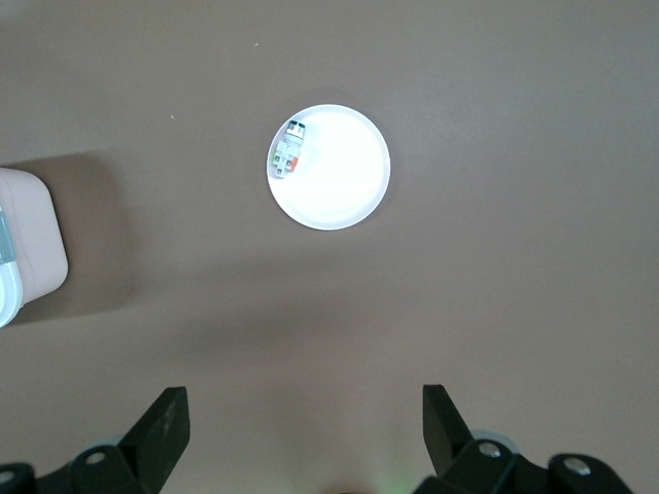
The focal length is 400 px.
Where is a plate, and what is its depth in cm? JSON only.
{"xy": [337, 184], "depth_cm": 61.2}
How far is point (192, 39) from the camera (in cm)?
59.0
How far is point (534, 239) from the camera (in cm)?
61.5
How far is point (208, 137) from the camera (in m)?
0.611
